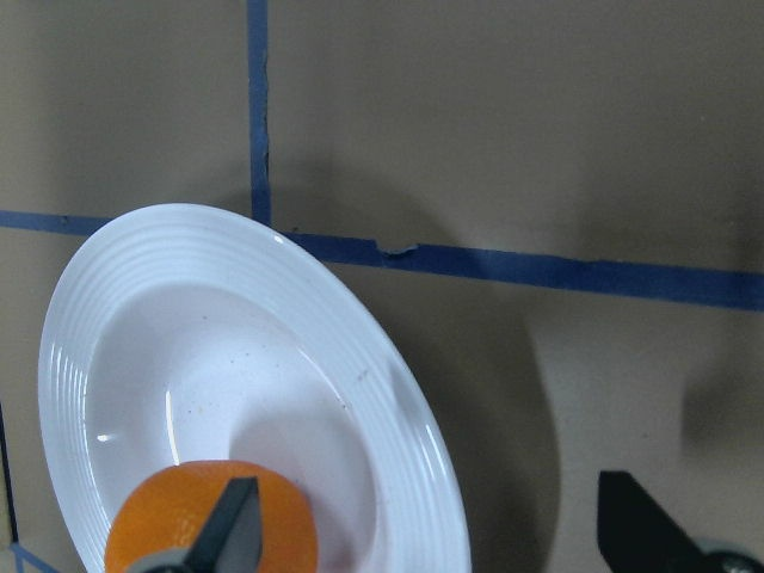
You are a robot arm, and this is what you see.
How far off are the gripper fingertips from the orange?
9.8 centimeters
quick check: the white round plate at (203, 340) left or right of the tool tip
left
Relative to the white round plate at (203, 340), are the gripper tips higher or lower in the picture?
lower
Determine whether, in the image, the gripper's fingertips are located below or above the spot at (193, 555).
above
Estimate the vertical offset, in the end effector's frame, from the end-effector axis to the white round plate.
2.5 centimeters up
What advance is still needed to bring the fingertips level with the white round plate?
8.2 centimeters
